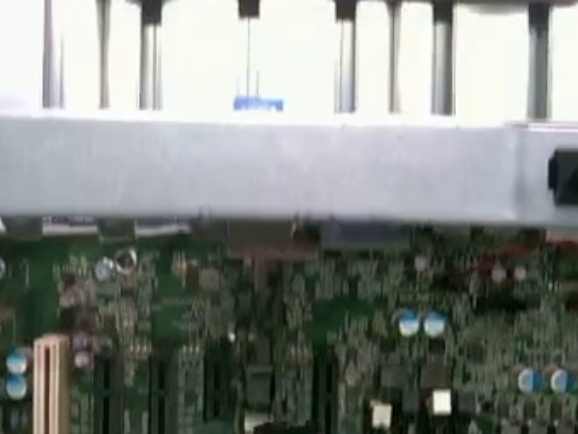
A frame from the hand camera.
> I'd like the distance from the camera to point 179,198.
Options: 10 centimeters | 5 centimeters | 21 centimeters | 42 centimeters
10 centimeters
> Let me check the distance from point 504,150 to point 473,17.
Options: 19 centimeters | 33 centimeters
19 centimeters
> What's the range from the camera to point 293,182?
Options: 10 centimeters | 17 centimeters
10 centimeters
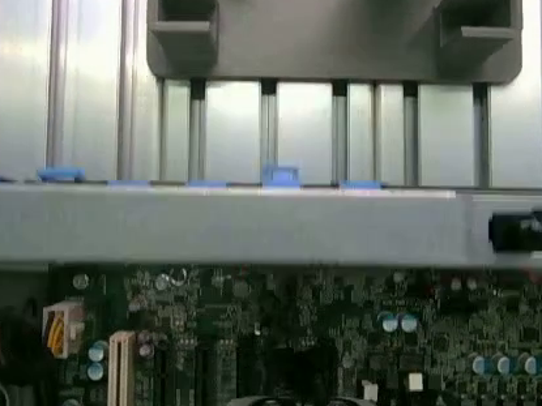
> I'd like the distance from the camera to point 133,334.
Options: 25 centimeters | 15 centimeters | 9 centimeters | 44 centimeters
25 centimeters
> Let me check the distance from point 122,64 to point 180,384.
Options: 11 centimeters | 18 centimeters
18 centimeters
> What's the range from the camera to point 180,384?
Options: 15 centimeters | 26 centimeters
26 centimeters
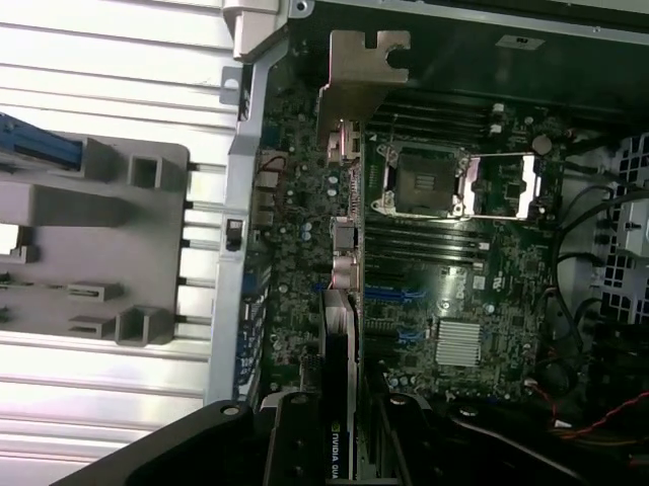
> I'd like the distance from the camera to point 393,220.
Options: 40 centimeters | 73 centimeters | 22 centimeters
40 centimeters
> Let me check the distance from point 510,358 to point 393,220.
Options: 10 centimeters | 19 centimeters | 5 centimeters | 3 centimeters
19 centimeters
> What's the range from the camera to point 510,358?
Options: 190 centimeters | 88 centimeters | 41 centimeters | 19 centimeters
41 centimeters
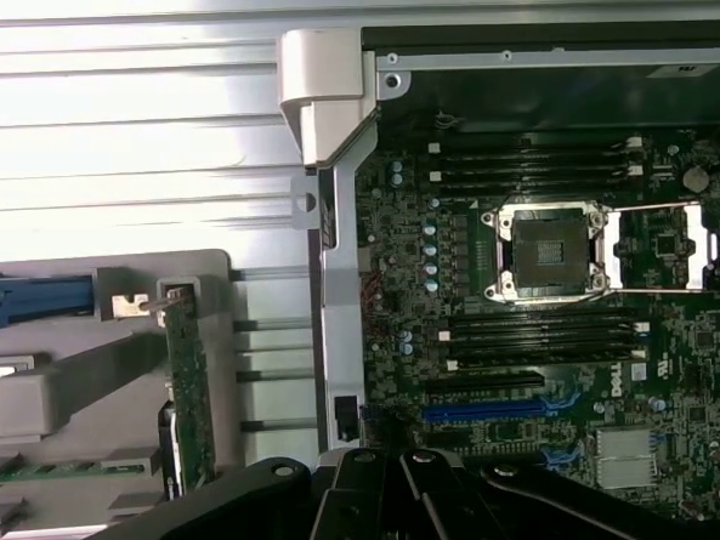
> I'd like the distance from the camera to point 176,327.
Options: 55 centimeters | 30 centimeters
30 centimeters
> Let me check the distance from point 662,282 to point 176,327.
Options: 35 centimeters | 16 centimeters
35 centimeters
> What's the range from the camera to point 56,3?
Options: 79 centimeters | 37 centimeters | 172 centimeters
37 centimeters
